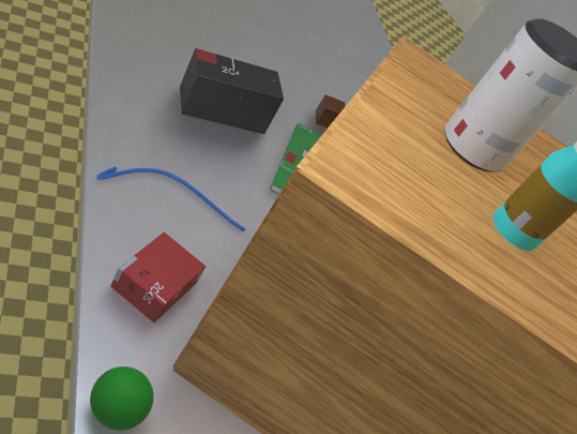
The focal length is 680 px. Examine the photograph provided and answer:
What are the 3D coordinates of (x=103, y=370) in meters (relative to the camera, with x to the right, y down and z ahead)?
(-0.180, 0.149, 0.653)

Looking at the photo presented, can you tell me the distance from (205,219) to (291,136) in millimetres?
256

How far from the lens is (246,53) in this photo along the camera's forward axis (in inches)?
45.14

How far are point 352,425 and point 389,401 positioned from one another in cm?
5.6

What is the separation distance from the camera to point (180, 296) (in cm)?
73.9

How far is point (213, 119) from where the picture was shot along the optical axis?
97.9cm

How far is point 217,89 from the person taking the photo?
0.940 meters

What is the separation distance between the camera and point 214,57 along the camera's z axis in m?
0.963

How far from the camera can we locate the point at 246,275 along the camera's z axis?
57.2cm

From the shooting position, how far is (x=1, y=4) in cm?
225.3

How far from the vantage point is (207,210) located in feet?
2.817

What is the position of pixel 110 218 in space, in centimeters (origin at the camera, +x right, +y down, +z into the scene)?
(-20.7, 0.1, 78.2)

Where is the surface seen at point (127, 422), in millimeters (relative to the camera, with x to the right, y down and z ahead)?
(-142, 181, 591)

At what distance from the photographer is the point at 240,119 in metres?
0.987
